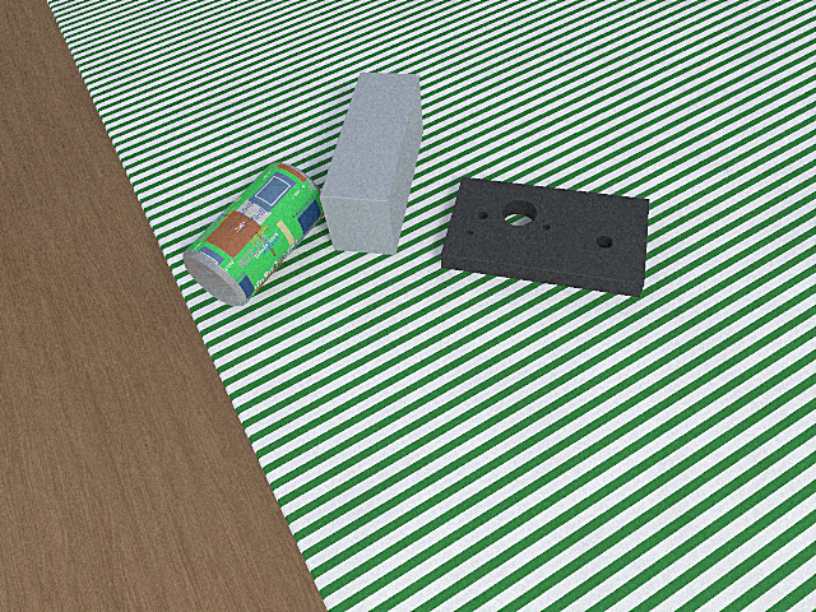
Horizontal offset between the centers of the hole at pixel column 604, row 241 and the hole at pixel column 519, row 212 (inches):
3.1 inches
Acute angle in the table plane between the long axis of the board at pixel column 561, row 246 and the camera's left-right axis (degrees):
14 degrees
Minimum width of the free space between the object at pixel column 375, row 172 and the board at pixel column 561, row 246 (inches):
1.7 inches
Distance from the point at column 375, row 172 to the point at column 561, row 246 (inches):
6.7 inches
